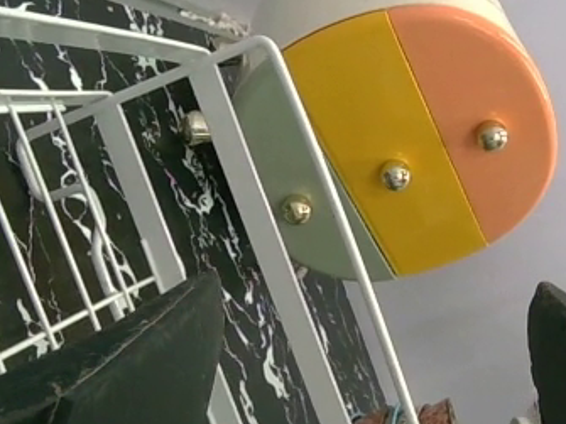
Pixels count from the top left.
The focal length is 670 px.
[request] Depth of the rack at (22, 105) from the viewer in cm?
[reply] 26.3
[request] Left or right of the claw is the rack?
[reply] left
